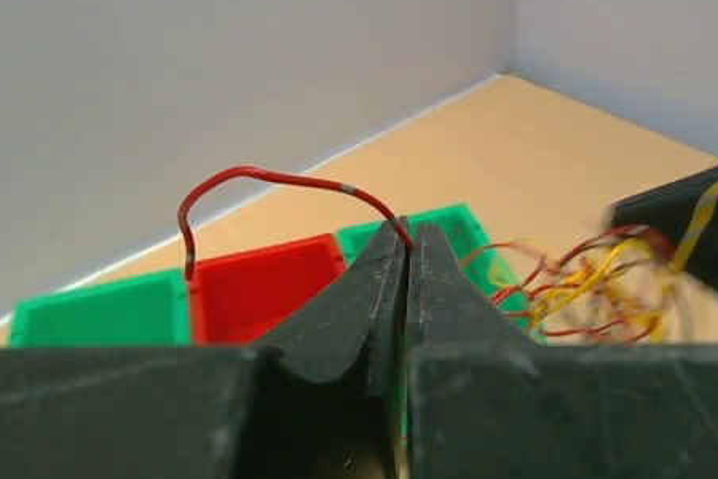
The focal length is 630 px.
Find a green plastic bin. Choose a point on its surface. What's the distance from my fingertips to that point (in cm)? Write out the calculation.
Where the fingertips would meet: pixel (412, 233), depth: about 14.9 cm
Green plastic bin: pixel (142, 308), depth: about 48.5 cm
Ahead = object depth - fingertip depth = 48.5 - 14.9 = 33.6 cm
Right of the fingertips: about -22.4 cm
Down from the fingertips: about 9.6 cm
Distance = sqrt(ahead^2 + right^2 + down^2) = sqrt(33.6^2 + (-22.4)^2 + 9.6^2) = 41.5 cm
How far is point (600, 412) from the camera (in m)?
0.03
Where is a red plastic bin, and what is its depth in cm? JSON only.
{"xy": [246, 292], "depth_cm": 51.6}
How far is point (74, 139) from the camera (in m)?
0.53
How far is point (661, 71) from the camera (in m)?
0.81
